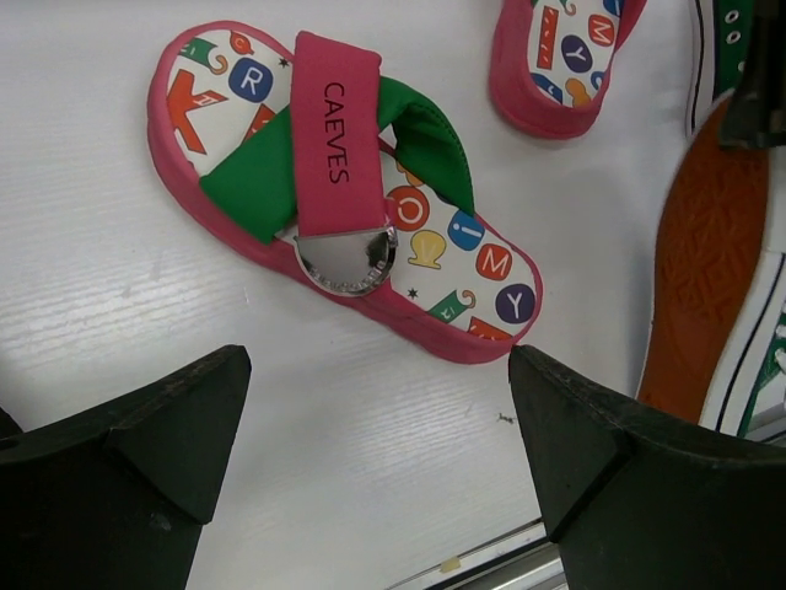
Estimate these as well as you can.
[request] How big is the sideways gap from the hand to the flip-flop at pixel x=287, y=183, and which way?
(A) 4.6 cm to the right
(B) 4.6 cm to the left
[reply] (B)
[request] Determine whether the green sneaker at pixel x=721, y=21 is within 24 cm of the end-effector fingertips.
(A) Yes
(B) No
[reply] (B)
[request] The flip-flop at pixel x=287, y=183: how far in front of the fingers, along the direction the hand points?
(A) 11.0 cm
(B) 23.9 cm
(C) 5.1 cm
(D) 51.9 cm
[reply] (A)
